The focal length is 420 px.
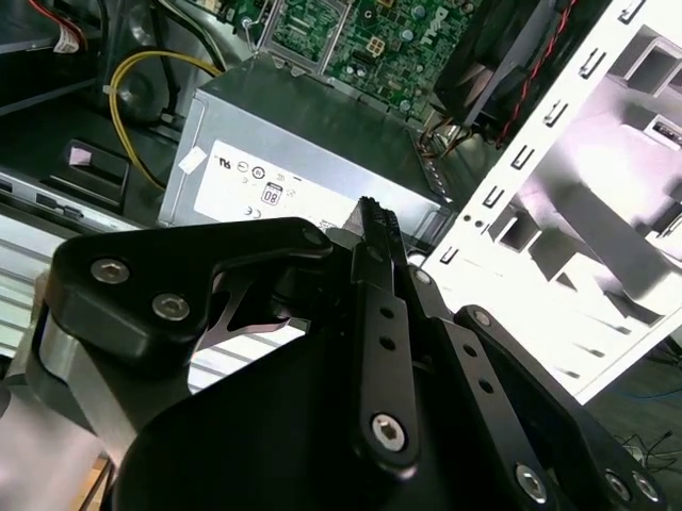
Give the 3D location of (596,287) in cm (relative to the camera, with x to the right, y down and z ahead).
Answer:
(26.4, 3.6, 43.1)

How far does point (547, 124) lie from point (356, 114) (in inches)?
5.74

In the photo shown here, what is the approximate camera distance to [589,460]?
78 millimetres

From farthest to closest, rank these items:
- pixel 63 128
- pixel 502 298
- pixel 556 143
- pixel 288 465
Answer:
pixel 502 298, pixel 556 143, pixel 63 128, pixel 288 465

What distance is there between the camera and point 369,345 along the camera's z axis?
0.263 ft

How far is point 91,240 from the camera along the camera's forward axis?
0.08 m

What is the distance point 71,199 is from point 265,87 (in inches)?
4.78

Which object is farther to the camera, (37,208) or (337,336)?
(37,208)

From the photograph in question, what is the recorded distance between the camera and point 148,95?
13.50 inches

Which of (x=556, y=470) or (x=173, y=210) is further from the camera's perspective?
(x=173, y=210)

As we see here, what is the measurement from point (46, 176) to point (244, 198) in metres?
0.11

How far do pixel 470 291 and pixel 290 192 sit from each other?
286 mm

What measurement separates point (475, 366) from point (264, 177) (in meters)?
0.16

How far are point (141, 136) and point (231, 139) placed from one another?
18.8cm

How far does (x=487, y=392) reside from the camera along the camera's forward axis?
3.32 inches

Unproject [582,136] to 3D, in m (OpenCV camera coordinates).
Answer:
(0.202, -0.097, 0.348)

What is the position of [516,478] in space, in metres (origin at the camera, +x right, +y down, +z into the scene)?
(0.027, 0.034, 0.063)

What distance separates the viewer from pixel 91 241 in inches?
3.11

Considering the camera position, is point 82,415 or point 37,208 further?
point 37,208

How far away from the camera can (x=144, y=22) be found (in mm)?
315

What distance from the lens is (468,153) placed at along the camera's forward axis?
0.887 ft

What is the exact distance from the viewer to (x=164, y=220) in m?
0.23

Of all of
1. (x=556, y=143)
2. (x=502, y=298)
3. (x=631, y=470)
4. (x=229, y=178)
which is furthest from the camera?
(x=502, y=298)
